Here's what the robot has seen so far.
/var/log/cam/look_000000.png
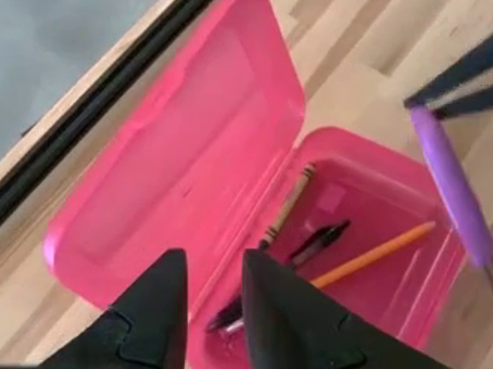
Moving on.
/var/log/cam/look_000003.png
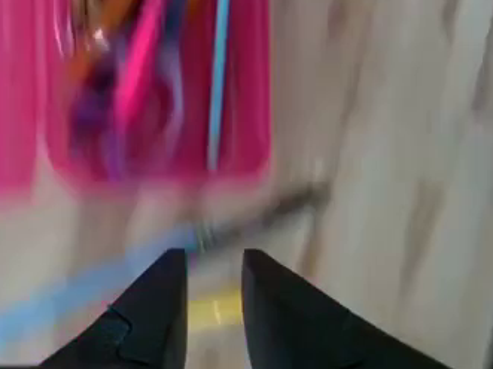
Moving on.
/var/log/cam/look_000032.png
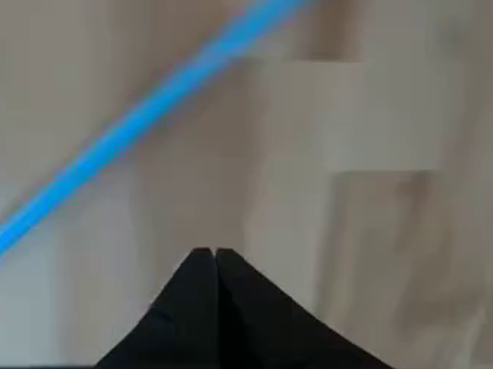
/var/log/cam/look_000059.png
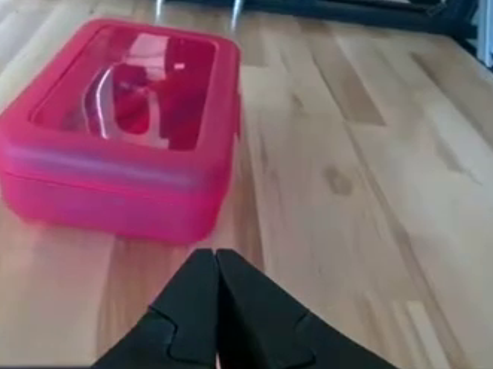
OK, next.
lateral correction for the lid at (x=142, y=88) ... Left
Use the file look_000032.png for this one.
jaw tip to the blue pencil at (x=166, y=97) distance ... 79 mm
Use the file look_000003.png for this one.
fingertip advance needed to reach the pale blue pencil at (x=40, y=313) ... 160 mm
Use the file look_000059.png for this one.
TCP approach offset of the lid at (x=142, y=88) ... 298 mm
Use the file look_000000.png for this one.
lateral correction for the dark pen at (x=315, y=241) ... Right
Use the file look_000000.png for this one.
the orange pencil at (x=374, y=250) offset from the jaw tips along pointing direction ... 252 mm
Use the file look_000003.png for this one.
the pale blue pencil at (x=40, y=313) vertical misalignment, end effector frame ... Down: 118 mm
